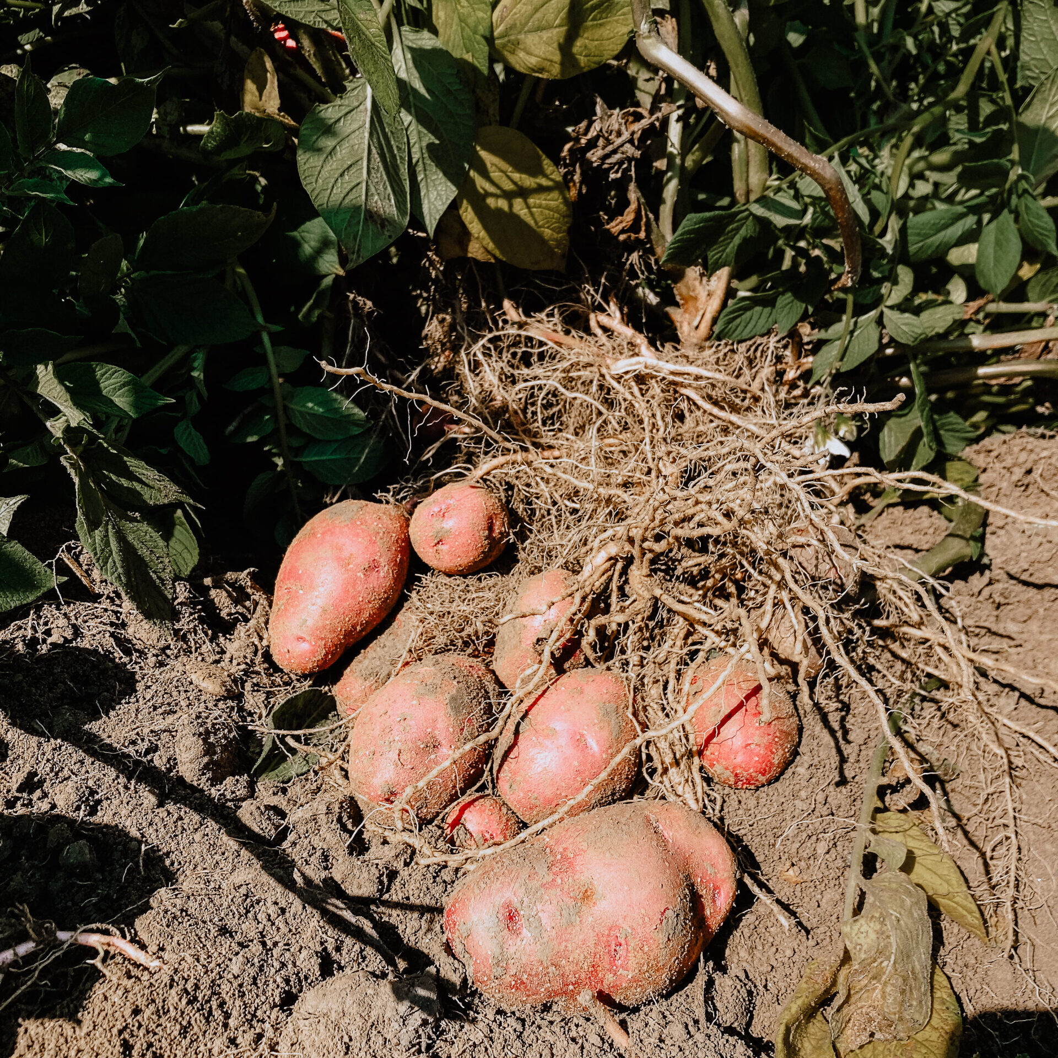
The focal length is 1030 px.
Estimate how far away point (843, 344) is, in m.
0.505
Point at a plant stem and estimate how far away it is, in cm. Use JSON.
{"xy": [275, 383], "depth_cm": 51.6}
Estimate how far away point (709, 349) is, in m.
0.551
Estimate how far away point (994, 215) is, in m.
0.490
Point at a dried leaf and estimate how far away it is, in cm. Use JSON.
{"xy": [933, 871], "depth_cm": 47.1}
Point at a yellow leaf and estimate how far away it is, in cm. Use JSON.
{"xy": [516, 201], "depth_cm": 49.8}
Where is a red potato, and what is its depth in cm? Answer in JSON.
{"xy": [595, 907], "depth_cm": 43.9}
